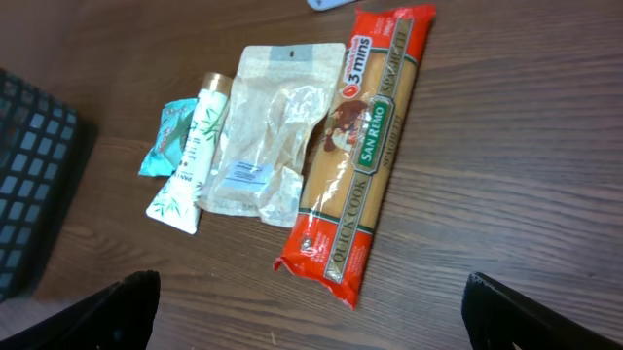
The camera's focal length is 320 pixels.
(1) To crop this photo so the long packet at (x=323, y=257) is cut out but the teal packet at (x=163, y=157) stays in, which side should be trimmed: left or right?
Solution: Right.
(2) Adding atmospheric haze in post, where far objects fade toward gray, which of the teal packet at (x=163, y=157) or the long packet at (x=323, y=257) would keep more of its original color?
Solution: The long packet.
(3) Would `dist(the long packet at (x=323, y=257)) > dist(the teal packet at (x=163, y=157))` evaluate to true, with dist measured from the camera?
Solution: No.
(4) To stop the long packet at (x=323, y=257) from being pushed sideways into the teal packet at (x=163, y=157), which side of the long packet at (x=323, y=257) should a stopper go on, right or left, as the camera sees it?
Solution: Left.
